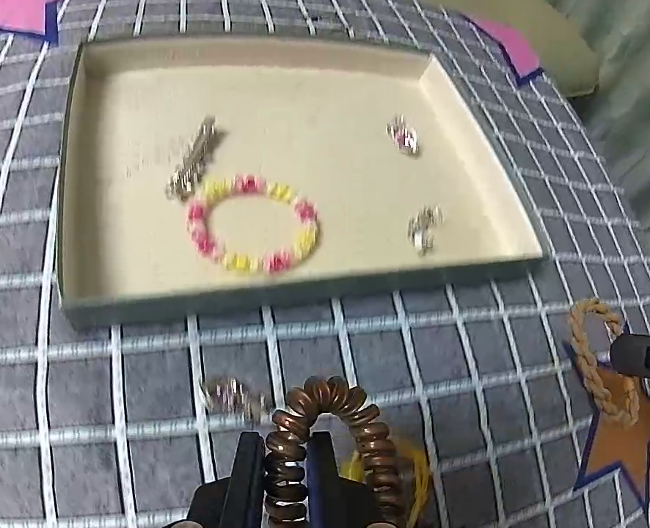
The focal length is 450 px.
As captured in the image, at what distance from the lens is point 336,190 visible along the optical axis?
0.287 metres

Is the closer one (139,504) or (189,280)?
(139,504)

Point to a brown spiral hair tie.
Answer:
(332, 407)

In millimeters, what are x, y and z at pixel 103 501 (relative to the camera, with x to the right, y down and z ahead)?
(-99, 105, 165)

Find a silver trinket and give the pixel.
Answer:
(232,394)

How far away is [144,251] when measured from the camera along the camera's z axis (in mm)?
229

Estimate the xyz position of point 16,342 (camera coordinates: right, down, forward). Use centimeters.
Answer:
(-15.4, 3.5, 18.7)

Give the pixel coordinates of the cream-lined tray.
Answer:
(77, 195)

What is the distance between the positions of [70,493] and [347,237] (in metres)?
0.205

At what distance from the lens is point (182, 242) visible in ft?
0.781

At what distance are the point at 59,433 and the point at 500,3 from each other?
3.436ft

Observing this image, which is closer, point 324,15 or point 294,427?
point 294,427

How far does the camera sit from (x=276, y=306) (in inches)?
9.30

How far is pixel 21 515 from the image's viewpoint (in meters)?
0.148

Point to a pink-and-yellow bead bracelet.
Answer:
(256, 225)

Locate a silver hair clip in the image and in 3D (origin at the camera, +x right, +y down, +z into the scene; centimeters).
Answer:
[196,159], at (-7.6, -6.5, 26.1)

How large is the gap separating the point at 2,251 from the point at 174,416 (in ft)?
0.452

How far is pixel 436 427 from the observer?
231 millimetres

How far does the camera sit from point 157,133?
0.891ft

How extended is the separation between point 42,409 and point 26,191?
0.135m

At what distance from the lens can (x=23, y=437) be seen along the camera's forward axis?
0.166 m

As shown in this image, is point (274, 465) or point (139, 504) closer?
point (274, 465)
